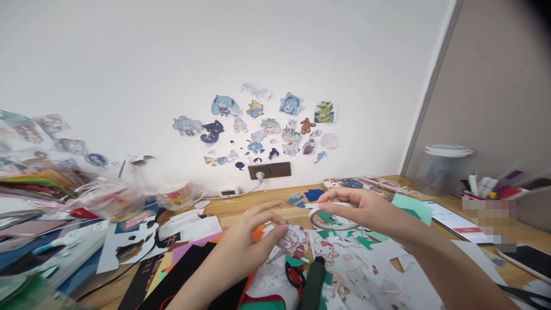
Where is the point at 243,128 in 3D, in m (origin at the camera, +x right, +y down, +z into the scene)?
(-0.113, -0.128, 0.483)

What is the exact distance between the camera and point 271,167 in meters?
0.556

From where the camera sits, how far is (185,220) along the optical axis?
42.1 centimetres

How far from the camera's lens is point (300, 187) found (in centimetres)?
60.5

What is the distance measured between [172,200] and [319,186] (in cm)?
56.8

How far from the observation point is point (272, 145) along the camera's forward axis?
52.3cm

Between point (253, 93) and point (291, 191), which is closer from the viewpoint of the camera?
point (253, 93)

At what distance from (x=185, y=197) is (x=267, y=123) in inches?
18.52

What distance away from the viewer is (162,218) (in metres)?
0.475

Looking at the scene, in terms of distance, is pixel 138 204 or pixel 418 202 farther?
pixel 138 204

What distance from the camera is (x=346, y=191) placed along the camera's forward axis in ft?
0.651

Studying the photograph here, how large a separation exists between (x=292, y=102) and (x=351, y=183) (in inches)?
18.02

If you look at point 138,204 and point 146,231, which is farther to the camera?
point 138,204

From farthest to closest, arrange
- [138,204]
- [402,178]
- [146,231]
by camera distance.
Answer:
[402,178], [138,204], [146,231]

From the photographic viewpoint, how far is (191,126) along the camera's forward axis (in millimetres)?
460

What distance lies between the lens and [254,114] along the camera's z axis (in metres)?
0.464

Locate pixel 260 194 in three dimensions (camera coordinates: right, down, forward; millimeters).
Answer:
(-63, 223, 576)

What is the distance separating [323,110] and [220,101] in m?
0.353

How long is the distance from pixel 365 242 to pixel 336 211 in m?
0.270

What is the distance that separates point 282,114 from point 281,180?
36.0cm

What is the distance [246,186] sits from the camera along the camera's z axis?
58.3cm

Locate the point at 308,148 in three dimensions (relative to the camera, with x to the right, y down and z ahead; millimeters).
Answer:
(134, -36, 545)

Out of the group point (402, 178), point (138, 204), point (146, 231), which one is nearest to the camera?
point (146, 231)
